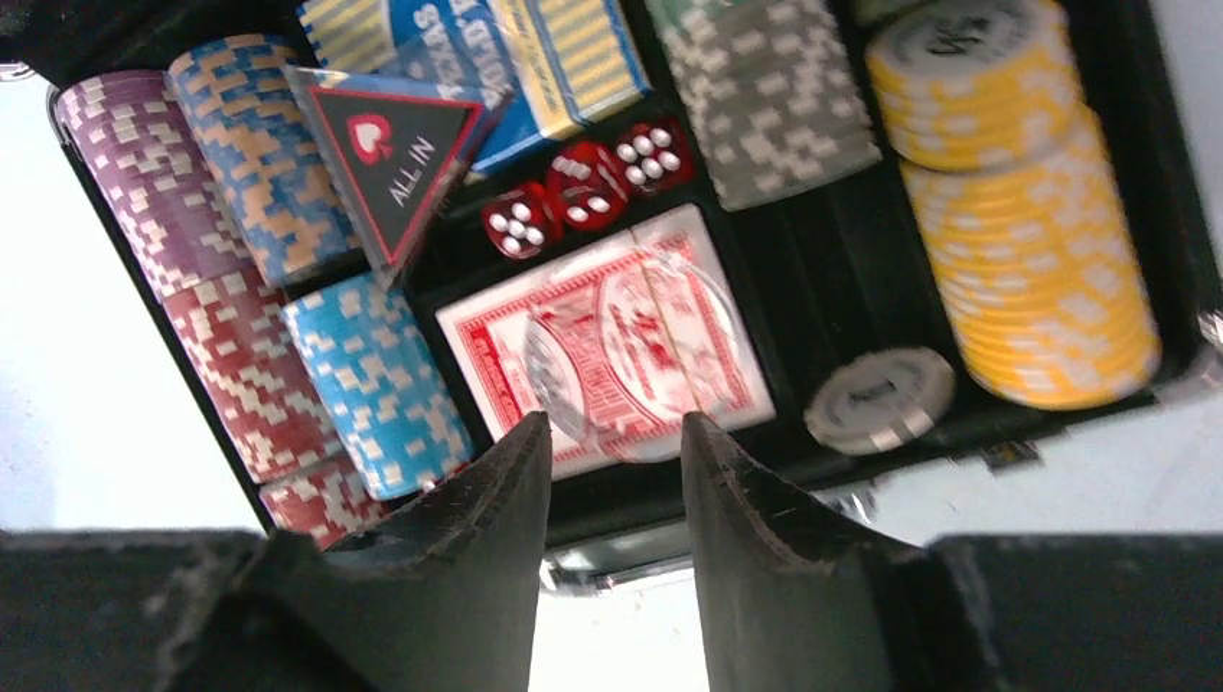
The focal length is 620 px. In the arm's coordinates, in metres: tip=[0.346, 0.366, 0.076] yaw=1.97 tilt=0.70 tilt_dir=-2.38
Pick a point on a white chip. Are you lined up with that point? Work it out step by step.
White chip: at (880, 402)
Going straight down, the gripper lands at: (648, 380)
Error right in the picture ≈ 0.064 m
Error up in the picture ≈ -0.001 m
Picture right, in the arm's axes = (cos(yaw), sin(yaw)) = (cos(1.97), sin(1.97)) = (-0.389, 0.921)
Picture up, in the arm's axes = (-sin(yaw), cos(yaw)) = (-0.921, -0.389)
Move = error right * picture right + error up * picture up = 0.064 * (-0.389, 0.921) + (-0.001) * (-0.921, -0.389) = (-0.024, 0.059) m
Goal = tip + move = (0.346, 0.366) + (-0.024, 0.059) = (0.322, 0.425) m
Length of the move = sqrt((-0.024)^2 + 0.059^2) = 0.064 m
Lined up (within 0.02 m)? 0.064 >= 0.02, so no
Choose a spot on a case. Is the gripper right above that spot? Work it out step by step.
Case: at (821, 253)
Going straight down, the gripper lands at: (648, 380)
Error right in the picture ≈ 0.047 m
Error up in the picture ≈ 0.036 m
Picture right, in the arm's axes = (cos(yaw), sin(yaw)) = (cos(1.97), sin(1.97)) = (-0.389, 0.921)
Picture up, in the arm's axes = (-sin(yaw), cos(yaw)) = (-0.921, -0.389)
Move = error right * picture right + error up * picture up = 0.047 * (-0.389, 0.921) + 0.036 * (-0.921, -0.389) = (-0.051, 0.029) m
Goal = tip + move = (0.346, 0.366) + (-0.051, 0.029) = (0.295, 0.395) m
Length of the move = sqrt((-0.051)^2 + 0.029^2) = 0.059 m
Lined up (within 0.02 m)? 0.059 >= 0.02, so no
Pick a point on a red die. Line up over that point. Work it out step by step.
Red die: at (524, 229)
Going straight down, the gripper lands at: (648, 380)
Error right in the picture ≈ -0.036 m
Error up in the picture ≈ 0.042 m
Picture right, in the arm's axes = (cos(yaw), sin(yaw)) = (cos(1.97), sin(1.97)) = (-0.389, 0.921)
Picture up, in the arm's axes = (-sin(yaw), cos(yaw)) = (-0.921, -0.389)
Move = error right * picture right + error up * picture up = -0.036 * (-0.389, 0.921) + 0.042 * (-0.921, -0.389) = (-0.025, -0.049) m
Goal = tip + move = (0.346, 0.366) + (-0.025, -0.049) = (0.321, 0.317) m
Length of the move = sqrt((-0.025)^2 + (-0.049)^2) = 0.055 m
Lined up before the move (within 0.02 m)? 0.055 >= 0.02, so no
